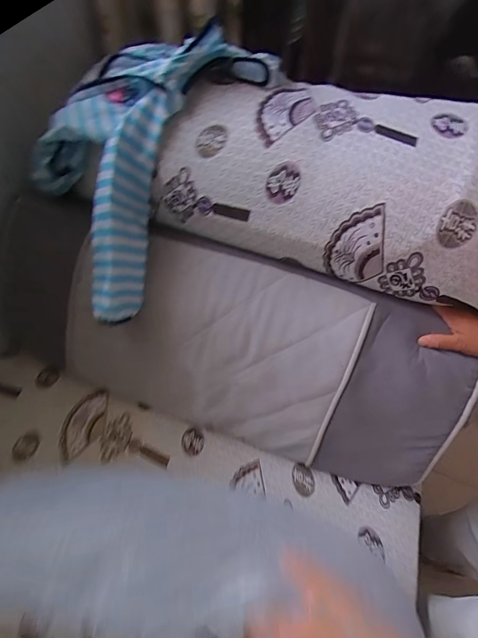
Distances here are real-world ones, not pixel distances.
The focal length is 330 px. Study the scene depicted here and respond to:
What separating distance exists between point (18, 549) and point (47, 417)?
16.32 inches

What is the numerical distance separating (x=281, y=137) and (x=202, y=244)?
8.31 inches

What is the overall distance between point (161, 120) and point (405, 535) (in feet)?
2.613

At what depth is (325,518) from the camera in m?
0.588

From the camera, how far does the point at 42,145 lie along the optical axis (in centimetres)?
55.6

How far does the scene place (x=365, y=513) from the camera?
1.966ft

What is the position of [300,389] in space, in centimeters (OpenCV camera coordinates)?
(10.6, 12.2, 57.9)

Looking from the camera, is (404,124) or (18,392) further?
(18,392)

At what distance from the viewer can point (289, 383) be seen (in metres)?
0.582

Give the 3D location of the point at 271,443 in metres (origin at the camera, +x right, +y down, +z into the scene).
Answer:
(0.061, 0.236, 0.635)

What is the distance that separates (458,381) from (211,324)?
399mm

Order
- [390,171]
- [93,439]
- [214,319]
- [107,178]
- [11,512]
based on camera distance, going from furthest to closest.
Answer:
[93,439], [214,319], [107,178], [390,171], [11,512]

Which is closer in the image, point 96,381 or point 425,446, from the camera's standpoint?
point 425,446

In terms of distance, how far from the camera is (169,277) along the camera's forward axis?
1.938ft

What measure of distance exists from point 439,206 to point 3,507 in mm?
622

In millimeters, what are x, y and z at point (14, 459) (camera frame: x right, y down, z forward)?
(-426, 266, 635)

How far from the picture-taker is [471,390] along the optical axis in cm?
50.1

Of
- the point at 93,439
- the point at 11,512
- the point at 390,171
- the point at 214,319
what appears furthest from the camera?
the point at 93,439

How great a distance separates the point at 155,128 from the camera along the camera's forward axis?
1.686 feet

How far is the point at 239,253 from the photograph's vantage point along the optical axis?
579 millimetres

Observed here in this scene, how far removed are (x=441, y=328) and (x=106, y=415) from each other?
0.637 meters

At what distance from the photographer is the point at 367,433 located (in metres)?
0.558

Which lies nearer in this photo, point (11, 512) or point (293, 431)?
point (11, 512)
